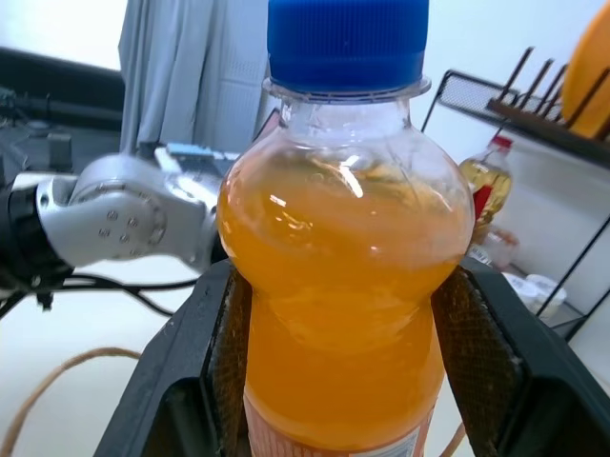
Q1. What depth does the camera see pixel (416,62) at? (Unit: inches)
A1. 2.6

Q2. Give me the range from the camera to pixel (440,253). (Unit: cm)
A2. 7.5

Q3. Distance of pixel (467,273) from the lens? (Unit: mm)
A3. 81

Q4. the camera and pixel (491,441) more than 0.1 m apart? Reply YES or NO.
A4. NO

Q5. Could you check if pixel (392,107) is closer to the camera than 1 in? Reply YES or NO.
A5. NO

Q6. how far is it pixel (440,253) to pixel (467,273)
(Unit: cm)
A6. 1.1

